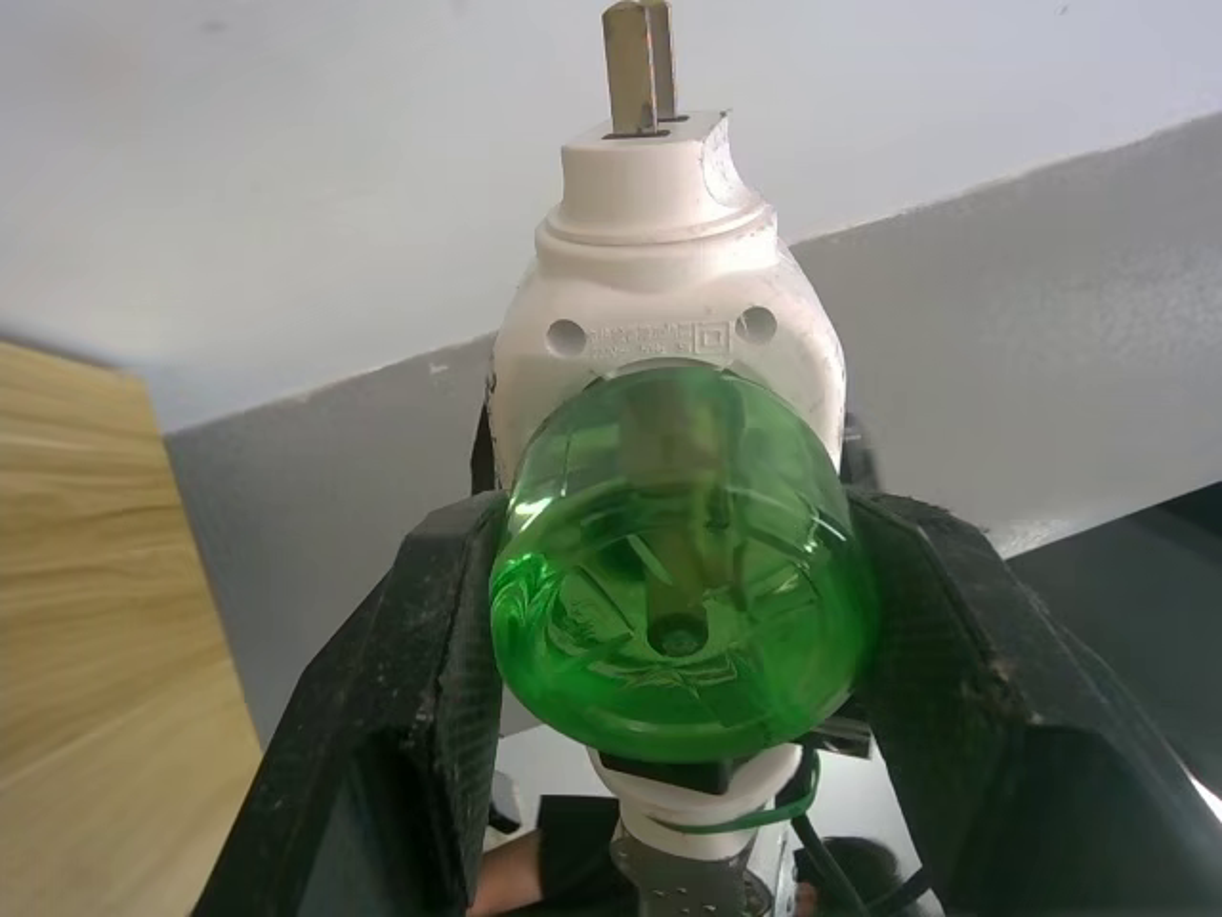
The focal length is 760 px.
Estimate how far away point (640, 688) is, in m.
0.084
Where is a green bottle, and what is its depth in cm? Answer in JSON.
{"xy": [684, 610], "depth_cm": 8.0}
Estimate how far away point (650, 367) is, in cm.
9.6
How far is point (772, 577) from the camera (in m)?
0.077
